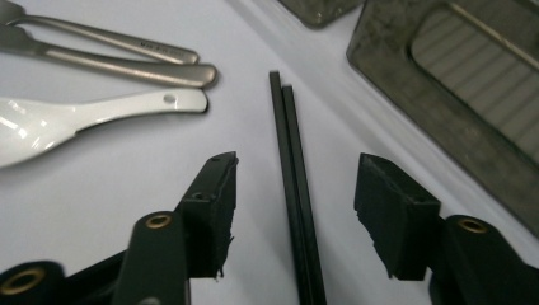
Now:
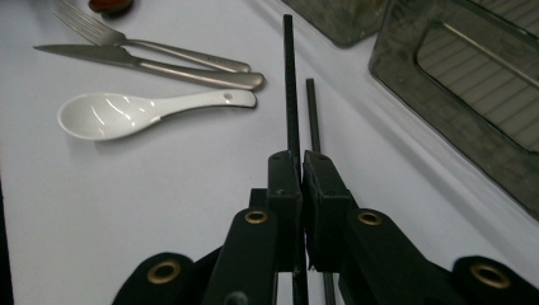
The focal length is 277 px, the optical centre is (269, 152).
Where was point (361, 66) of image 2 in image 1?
[337, 53]
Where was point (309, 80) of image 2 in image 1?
[274, 73]
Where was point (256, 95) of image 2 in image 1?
[207, 95]
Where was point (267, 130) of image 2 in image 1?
[223, 142]
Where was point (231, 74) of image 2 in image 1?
[175, 66]
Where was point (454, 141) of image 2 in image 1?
[450, 150]
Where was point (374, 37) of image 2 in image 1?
[353, 16]
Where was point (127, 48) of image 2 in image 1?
[28, 29]
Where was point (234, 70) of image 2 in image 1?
[178, 60]
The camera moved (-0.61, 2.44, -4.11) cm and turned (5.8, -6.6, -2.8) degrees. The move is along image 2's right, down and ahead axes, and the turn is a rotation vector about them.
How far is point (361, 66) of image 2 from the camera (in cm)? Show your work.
In image 1: (337, 53)
Lens distortion: small
Without the rotation = (337, 53) rotated by (-5.8, 6.6, 2.8) degrees = (374, 85)
Parallax in y = 85 - 66 = 19 px
Pixels from centre = 85 - 152 = -67 px
Depth = (focal length · move down - pixels from centre · move ahead) / parallax = (277 · 2.44 - (-67) · (-4.11)) / 19 = (675.88 - 275.37) / 19 = 400.51 / 19 = 21.1 cm
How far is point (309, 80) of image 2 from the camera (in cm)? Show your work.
In image 1: (274, 73)
Lens distortion: small
Without the rotation = (274, 73) rotated by (-5.8, 6.6, 2.8) degrees = (309, 103)
Parallax in y = 103 - 80 = 23 px
Pixels from centre = 103 - 152 = -49 px
Depth = (focal length · move down - pixels from centre · move ahead) / parallax = (277 · 2.44 - (-49) · (-4.11)) / 23 = (675.88 - 201.39) / 23 = 474.49 / 23 = 20.6 cm
